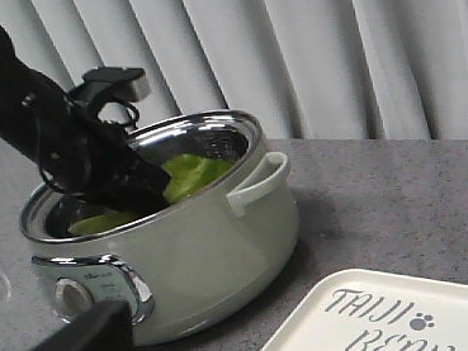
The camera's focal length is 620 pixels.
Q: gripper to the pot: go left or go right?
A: Left
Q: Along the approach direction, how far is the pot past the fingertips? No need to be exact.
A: 367 mm
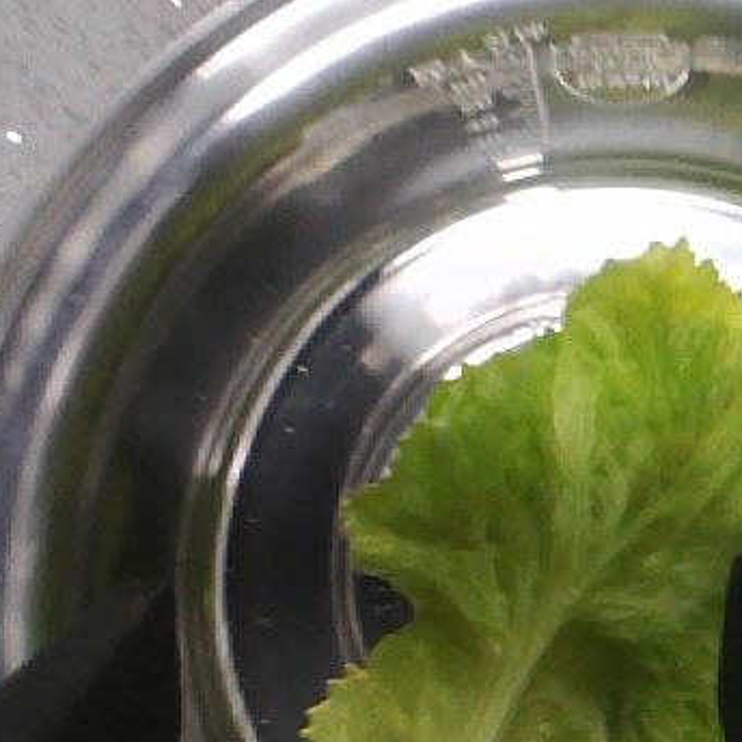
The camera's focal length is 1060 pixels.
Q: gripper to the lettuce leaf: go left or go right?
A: Right
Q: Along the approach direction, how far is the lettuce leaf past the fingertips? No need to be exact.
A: 106 mm
